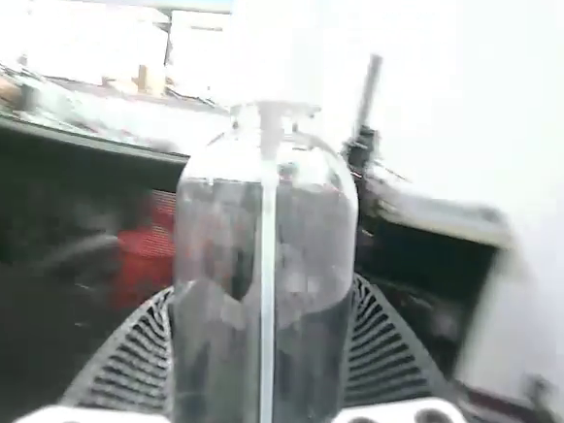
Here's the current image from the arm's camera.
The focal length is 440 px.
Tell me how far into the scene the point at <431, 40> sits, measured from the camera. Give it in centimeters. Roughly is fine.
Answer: 173 cm
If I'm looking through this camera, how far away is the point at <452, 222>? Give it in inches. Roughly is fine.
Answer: 62 in
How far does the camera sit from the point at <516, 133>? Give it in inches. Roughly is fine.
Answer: 64 in
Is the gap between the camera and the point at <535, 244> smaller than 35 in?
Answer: no
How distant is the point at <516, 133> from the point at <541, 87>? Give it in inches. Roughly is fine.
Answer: 7 in
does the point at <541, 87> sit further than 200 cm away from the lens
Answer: no
